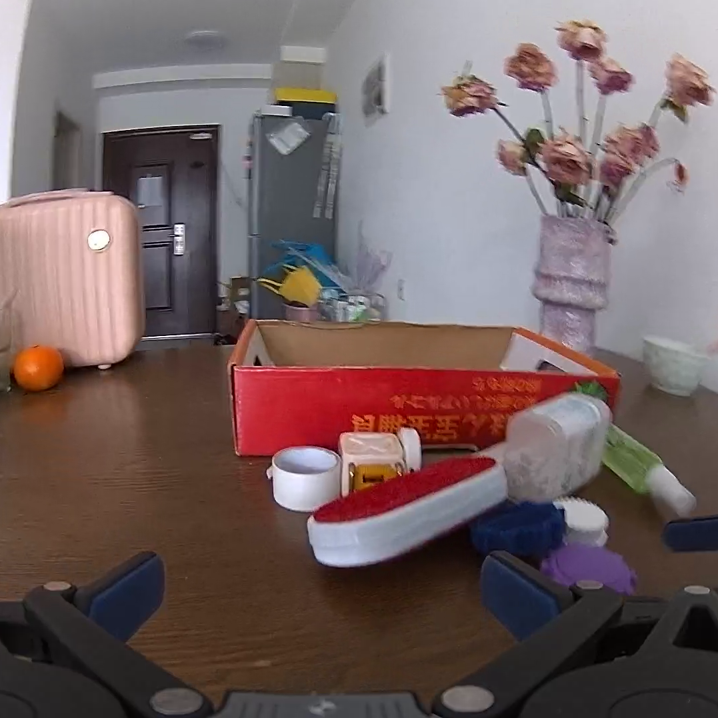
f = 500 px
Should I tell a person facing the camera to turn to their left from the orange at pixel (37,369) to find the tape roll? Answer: yes
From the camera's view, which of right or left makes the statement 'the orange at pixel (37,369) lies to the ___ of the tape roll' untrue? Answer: right
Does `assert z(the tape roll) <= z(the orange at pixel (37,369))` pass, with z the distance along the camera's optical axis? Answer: yes
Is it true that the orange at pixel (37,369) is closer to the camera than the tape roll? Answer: no
